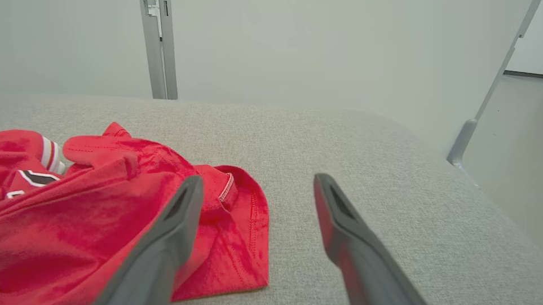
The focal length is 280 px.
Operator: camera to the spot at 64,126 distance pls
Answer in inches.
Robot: 13.8 in
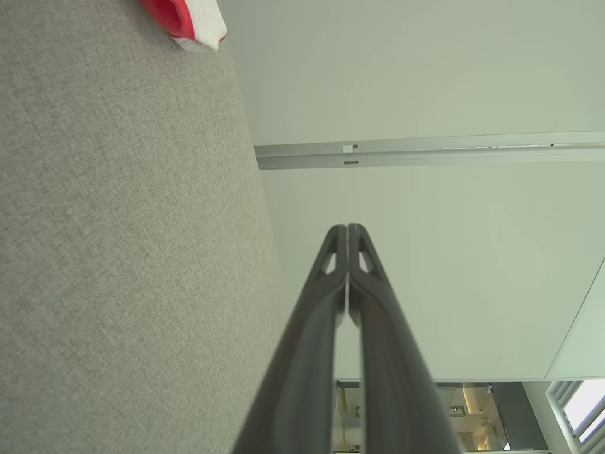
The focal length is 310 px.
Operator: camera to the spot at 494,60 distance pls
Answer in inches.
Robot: 22.5 in
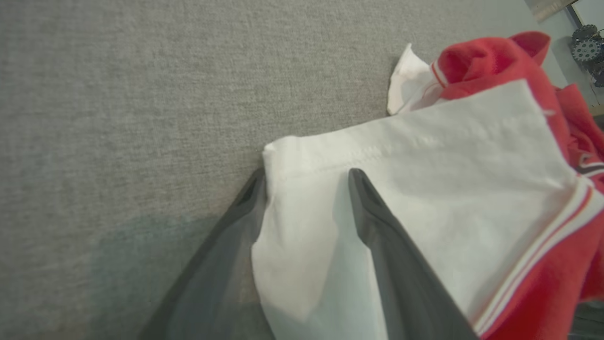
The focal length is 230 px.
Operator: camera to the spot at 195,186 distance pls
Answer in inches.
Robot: 3.3 in
